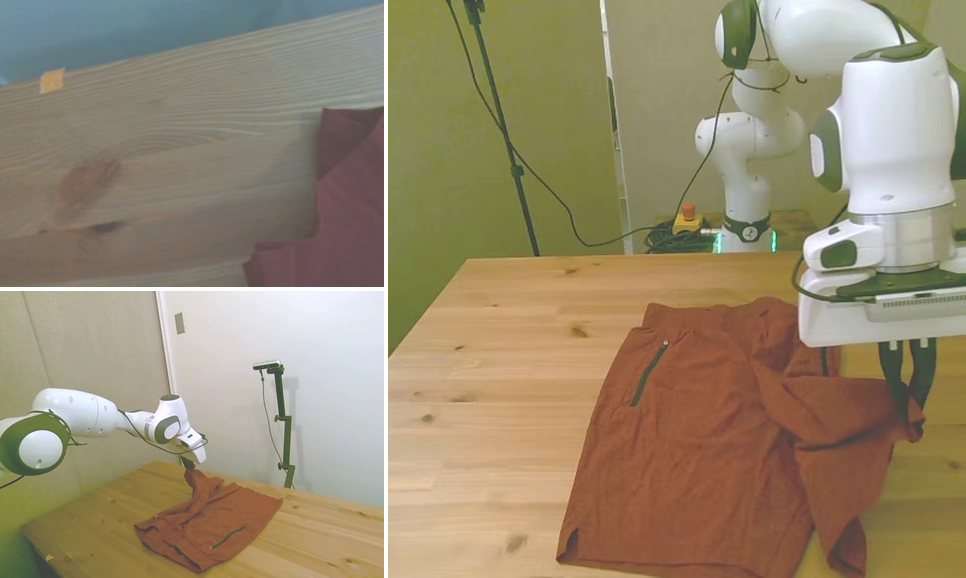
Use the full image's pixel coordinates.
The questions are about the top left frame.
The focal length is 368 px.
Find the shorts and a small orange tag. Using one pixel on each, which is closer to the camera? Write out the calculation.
Shorts: pixel (342, 227), depth ≈ 24.7 cm
Small orange tag: pixel (53, 79), depth ≈ 33.0 cm
Compare the depths: 24.7 < 33.0
Closer: shorts
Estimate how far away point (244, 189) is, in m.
0.267
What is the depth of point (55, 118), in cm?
31.6
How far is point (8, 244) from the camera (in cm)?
28.6
